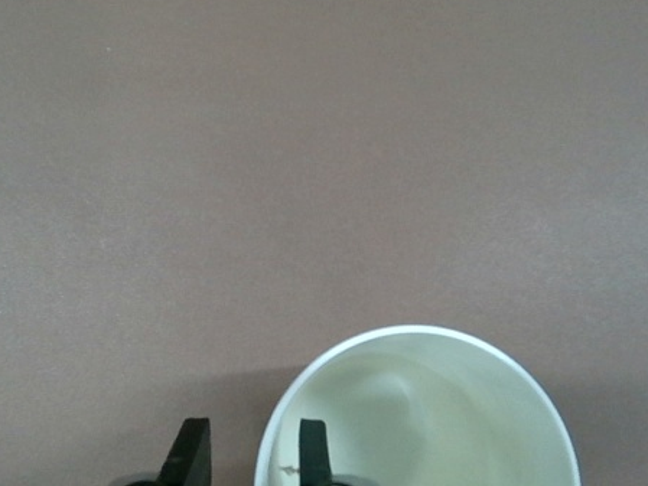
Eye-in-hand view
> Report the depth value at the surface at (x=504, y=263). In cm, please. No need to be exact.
23cm.
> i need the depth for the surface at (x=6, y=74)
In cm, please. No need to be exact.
22cm.
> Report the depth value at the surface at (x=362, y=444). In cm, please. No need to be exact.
21cm.
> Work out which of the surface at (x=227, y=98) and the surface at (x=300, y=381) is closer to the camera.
The surface at (x=300, y=381).
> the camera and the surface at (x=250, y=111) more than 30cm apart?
No.
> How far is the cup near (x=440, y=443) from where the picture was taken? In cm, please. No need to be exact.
20cm.
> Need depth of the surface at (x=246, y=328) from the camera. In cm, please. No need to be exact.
21cm.
